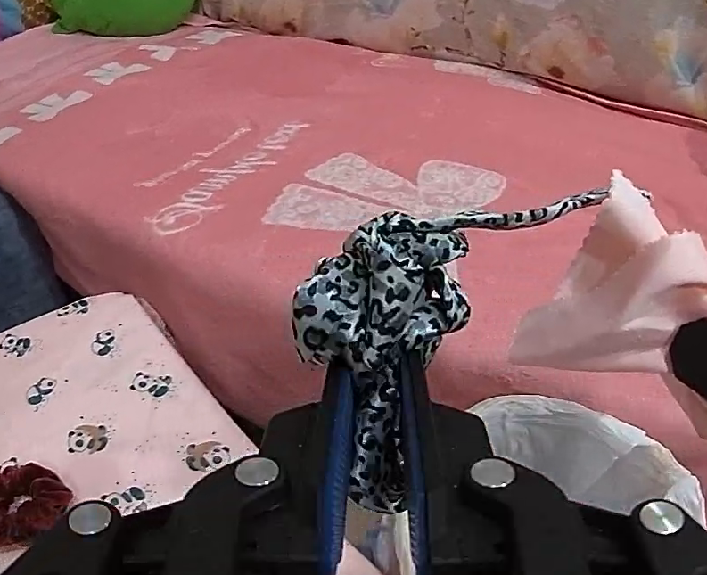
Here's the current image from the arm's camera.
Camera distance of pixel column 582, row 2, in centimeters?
approx. 77.4 cm
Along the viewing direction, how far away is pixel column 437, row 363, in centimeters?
approx. 45.6 cm
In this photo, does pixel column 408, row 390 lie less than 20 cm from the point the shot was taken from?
yep
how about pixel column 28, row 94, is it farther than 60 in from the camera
nope
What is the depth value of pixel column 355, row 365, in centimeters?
approx. 10.8 cm
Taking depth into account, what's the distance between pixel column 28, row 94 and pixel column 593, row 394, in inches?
approx. 35.3 in
